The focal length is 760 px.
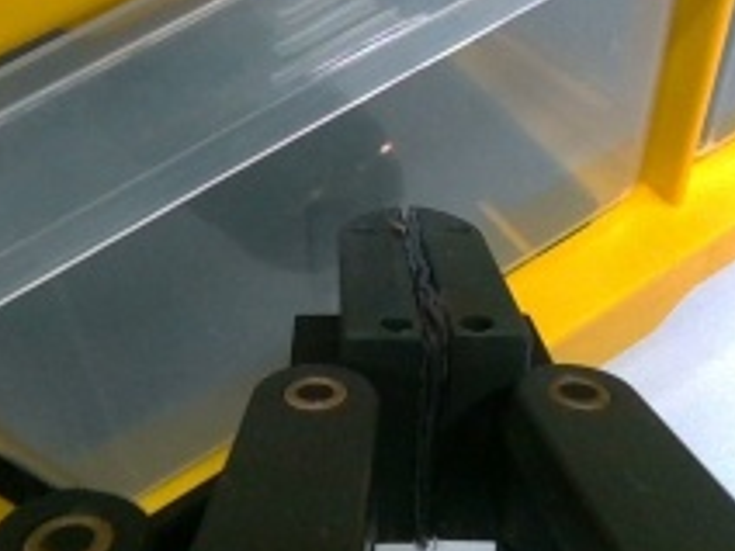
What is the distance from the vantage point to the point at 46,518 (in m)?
0.06

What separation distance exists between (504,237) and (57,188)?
7.9 cm

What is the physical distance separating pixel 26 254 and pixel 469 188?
0.05 m

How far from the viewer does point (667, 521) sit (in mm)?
58

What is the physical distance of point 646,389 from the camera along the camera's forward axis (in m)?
0.15

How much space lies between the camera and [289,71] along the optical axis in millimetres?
66

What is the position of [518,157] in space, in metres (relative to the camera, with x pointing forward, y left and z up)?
(0.102, -0.020, 0.016)

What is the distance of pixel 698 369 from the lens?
0.15m

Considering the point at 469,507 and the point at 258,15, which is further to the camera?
the point at 469,507

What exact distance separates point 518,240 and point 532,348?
0.150 feet

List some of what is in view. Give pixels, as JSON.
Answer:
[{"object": "clear drawer", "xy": [171, 147]}]

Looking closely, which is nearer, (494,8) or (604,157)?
(494,8)

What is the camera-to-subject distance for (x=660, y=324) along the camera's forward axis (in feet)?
0.49

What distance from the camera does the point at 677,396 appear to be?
14.4cm

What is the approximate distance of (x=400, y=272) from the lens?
0.289 feet

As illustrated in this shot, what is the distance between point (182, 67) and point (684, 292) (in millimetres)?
114

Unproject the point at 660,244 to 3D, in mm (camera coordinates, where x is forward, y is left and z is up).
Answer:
(135, -51, 6)

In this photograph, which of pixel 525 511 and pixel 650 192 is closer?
pixel 525 511
